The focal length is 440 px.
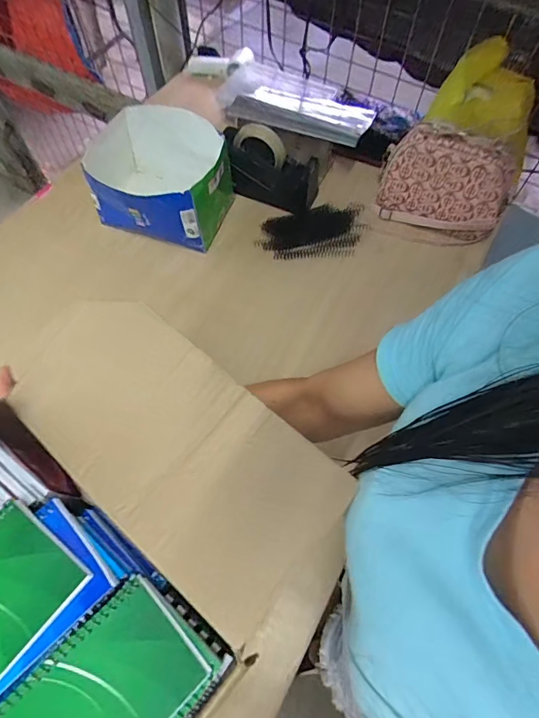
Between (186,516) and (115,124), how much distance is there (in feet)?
2.602

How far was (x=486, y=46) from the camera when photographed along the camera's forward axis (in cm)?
84.8

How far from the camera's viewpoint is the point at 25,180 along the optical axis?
2.257 meters

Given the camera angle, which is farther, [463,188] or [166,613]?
[463,188]

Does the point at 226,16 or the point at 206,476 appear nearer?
the point at 206,476

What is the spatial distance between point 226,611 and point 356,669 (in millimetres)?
92

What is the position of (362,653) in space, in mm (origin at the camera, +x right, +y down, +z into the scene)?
(55, 177, 261)

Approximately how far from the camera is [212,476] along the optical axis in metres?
0.334

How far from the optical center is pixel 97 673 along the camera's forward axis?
282 millimetres

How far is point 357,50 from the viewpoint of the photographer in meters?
1.048

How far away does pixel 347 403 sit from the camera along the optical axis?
38.3 cm

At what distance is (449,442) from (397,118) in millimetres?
1005

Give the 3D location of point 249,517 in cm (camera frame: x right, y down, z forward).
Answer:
(-1.5, 11.9, 32.6)

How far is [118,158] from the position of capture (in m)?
0.911

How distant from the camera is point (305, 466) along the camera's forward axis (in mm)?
331

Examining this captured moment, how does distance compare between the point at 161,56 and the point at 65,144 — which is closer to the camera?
the point at 161,56

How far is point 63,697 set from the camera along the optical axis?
27.6 centimetres

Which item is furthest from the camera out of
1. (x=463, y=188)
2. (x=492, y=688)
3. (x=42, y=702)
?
(x=463, y=188)

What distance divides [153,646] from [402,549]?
177mm

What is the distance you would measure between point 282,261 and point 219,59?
2.233 ft

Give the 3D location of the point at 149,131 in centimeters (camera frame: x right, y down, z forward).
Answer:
(-23.2, -44.1, 84.3)

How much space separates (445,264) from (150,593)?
0.831 meters

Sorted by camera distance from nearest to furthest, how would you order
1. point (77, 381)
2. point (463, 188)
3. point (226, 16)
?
point (77, 381), point (463, 188), point (226, 16)
